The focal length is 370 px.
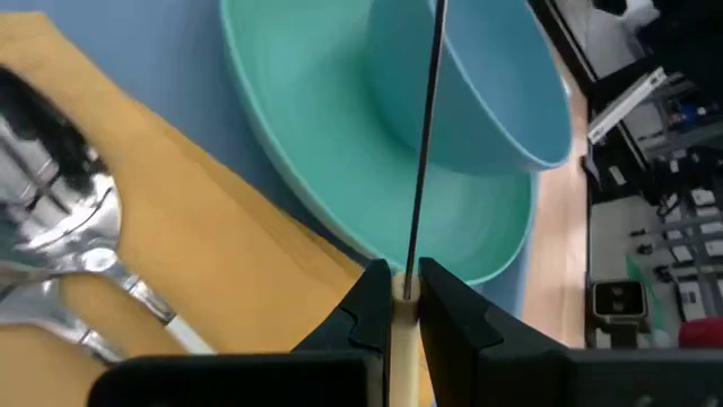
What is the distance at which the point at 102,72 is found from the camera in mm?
137

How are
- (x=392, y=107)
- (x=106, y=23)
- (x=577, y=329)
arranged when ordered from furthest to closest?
(x=577, y=329), (x=392, y=107), (x=106, y=23)

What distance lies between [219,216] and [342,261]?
63 mm

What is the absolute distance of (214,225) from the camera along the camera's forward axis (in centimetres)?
14.6

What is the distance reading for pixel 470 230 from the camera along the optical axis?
0.257 meters

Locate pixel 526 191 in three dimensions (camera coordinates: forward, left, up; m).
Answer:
(0.280, -0.125, 0.012)

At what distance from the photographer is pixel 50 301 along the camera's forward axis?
0.107 m

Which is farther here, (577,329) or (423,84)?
(577,329)

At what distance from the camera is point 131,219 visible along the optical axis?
126mm

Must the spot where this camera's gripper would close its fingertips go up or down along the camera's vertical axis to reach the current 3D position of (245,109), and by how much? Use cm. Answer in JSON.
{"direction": "up", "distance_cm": 5.9}

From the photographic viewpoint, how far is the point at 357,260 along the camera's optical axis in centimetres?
18.8

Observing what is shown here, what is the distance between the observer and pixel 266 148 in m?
0.149

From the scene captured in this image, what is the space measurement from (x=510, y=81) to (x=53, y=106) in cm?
25.8

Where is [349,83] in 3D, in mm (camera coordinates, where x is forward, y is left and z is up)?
(230, 9, 78)

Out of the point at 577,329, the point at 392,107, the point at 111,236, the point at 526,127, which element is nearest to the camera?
the point at 111,236

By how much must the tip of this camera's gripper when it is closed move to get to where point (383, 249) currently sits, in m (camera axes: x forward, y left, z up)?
(0.091, 0.000, -0.004)

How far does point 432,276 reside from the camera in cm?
9.1

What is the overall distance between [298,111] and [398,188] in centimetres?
7.7

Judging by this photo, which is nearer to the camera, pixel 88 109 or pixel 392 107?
pixel 88 109

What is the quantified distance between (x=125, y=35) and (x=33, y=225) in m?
0.090

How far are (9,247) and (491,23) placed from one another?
0.916 ft

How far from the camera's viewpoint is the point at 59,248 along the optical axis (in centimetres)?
10.9

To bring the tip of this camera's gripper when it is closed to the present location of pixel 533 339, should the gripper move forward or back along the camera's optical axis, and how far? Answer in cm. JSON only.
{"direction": "back", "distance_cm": 4.9}

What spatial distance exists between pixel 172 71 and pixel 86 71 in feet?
0.114

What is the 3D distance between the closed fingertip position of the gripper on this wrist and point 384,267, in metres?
0.011

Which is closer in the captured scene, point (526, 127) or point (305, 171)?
point (305, 171)

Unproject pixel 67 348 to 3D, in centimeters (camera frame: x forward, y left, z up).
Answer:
(10.6, 8.7, -4.1)
